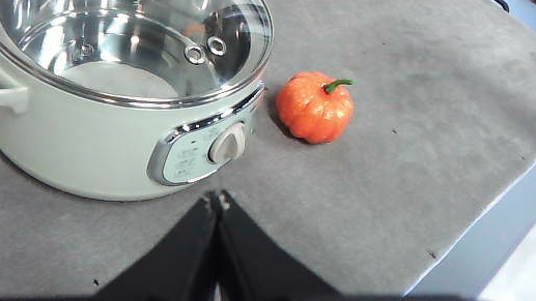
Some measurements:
the pot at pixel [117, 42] depth along approach from the gripper tips (centimeters) ... 38
required lateral move for the lid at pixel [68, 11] ... left
depth to the lid (centimeters) ... 45
lateral correction for the orange pumpkin (centimeters; use signs: + is left) ... -10
